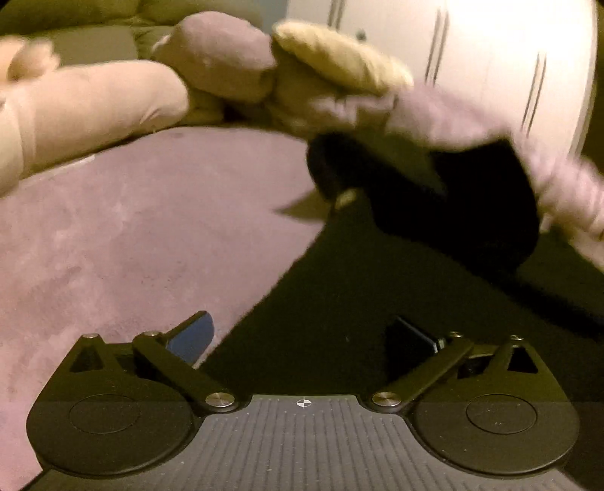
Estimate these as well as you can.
Find the depth of the spot at (90,328).
=> about 4.6 inches
Please report the distance between the lens and the spot at (259,116).
=> about 20.9 inches
Give an estimate of the distance between the spot at (304,140) and the spot at (271,263).
=> about 14.2 inches
If I'm looking through this camera, how far away is the spot at (304,140)?
=> about 19.1 inches
Find out if the spot at (271,263) is farther than 3 inches from the camera
True or false?
=> true
Judge whether the spot at (210,198) lies more than 5 inches away from the camera. True or false?
=> true
Checking: how far is the spot at (225,283) from my camera right now?
=> about 6.6 inches
